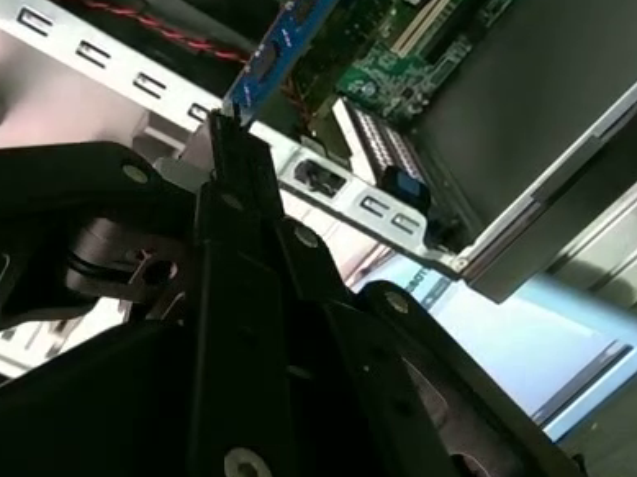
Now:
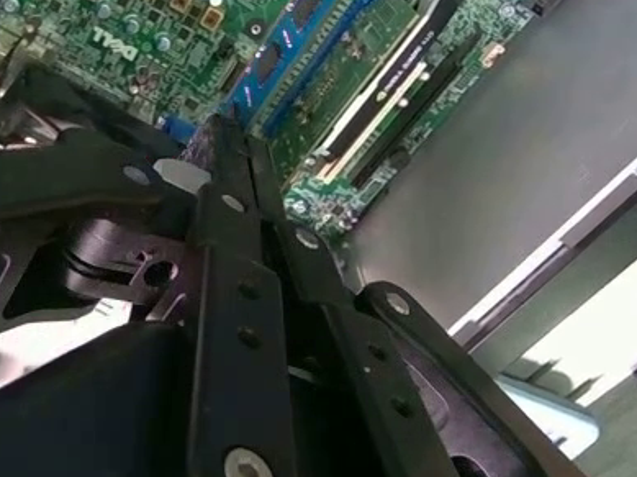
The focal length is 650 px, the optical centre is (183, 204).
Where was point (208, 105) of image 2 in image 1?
out of view
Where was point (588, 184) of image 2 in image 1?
out of view
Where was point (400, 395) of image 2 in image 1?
on the gripper
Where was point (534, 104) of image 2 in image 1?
out of view
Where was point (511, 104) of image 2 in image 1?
out of view
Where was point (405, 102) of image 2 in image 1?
out of view
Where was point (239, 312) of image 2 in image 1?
on the gripper
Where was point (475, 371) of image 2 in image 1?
on the gripper
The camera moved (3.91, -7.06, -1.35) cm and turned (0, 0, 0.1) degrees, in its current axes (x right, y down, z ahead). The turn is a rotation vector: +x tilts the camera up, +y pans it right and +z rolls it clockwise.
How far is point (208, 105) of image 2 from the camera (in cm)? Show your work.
Same point in image 1: out of view, so can't triangulate
Depth ≈ 37.1 cm
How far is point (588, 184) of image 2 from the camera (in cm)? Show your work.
Same point in image 1: out of view, so can't triangulate
Depth ≈ 23.0 cm
